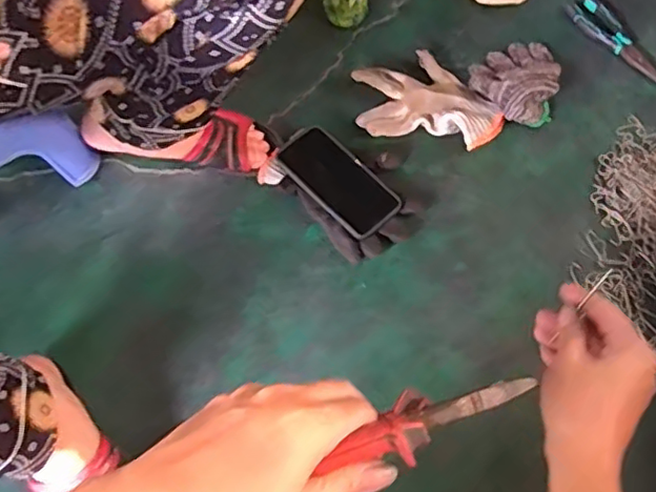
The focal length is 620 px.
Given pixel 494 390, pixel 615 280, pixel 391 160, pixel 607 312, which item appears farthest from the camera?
pixel 391 160

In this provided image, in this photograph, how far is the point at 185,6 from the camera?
60.7 centimetres

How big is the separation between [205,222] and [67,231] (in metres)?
0.18

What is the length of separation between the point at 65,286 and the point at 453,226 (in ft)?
1.62

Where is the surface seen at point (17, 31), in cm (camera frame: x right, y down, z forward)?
(-28.8, -20.4, 64.6)

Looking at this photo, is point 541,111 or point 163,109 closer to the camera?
point 163,109

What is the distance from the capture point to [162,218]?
85.4 cm

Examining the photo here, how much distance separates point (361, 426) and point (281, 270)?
1.717 ft

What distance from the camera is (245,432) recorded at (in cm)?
27.4

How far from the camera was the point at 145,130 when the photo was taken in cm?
79.9

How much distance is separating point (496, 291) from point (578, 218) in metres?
0.17

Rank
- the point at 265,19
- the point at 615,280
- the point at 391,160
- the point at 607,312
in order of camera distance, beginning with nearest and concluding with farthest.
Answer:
the point at 607,312 < the point at 265,19 < the point at 615,280 < the point at 391,160

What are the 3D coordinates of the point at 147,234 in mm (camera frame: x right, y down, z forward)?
(-224, -14, 844)

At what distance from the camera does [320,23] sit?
990mm

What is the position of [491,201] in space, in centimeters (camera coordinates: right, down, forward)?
(22.7, -6.2, 82.4)

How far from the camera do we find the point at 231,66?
2.415 feet

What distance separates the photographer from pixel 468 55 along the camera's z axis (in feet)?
3.10

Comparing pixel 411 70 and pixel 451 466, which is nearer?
pixel 451 466

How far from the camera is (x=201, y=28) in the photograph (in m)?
0.64

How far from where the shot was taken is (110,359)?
0.78 m

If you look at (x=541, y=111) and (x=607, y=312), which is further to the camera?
(x=541, y=111)

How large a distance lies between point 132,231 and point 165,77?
0.22 meters

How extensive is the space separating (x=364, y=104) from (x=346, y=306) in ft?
0.99
